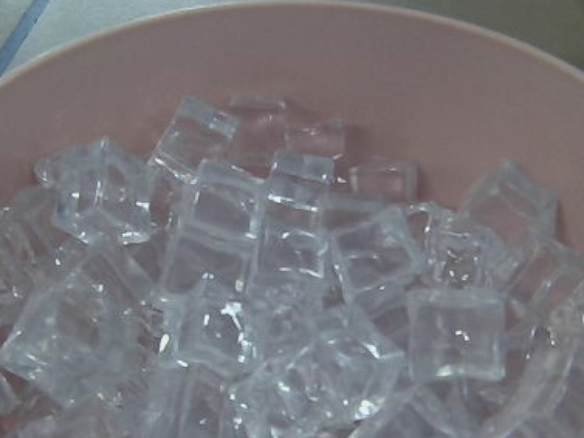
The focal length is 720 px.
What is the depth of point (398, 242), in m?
0.216
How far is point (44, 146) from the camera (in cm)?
22.7
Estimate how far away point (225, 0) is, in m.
0.454
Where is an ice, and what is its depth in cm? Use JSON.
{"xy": [454, 325], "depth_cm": 19.2}
